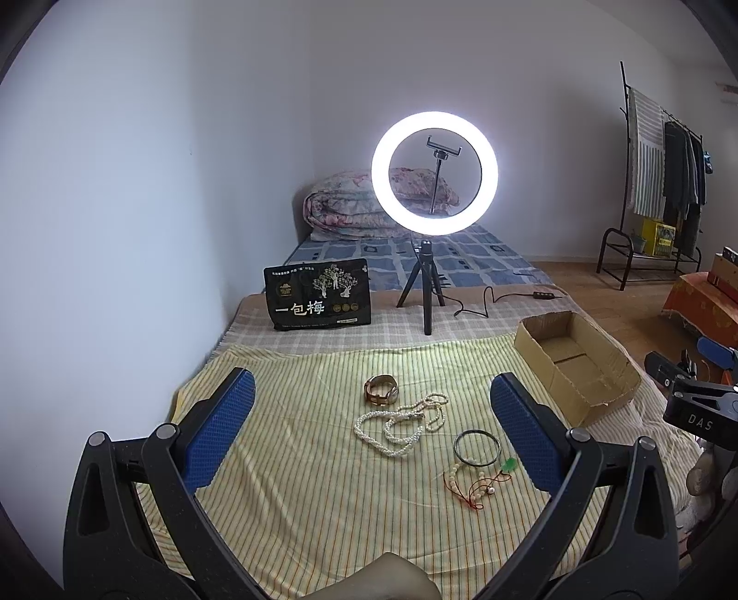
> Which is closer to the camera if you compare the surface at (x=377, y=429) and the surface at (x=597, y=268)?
It looks like the surface at (x=377, y=429) is nearer.
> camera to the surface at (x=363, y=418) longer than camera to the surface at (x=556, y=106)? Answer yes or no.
No.
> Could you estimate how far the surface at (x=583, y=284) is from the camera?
It's about 1.51 m away.
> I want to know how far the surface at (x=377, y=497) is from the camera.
Roughly 0.29 m from the viewpoint.
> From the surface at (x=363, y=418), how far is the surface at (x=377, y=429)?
About 0.03 m, straight-line.
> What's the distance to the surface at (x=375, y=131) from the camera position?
The depth is 1.54 m.
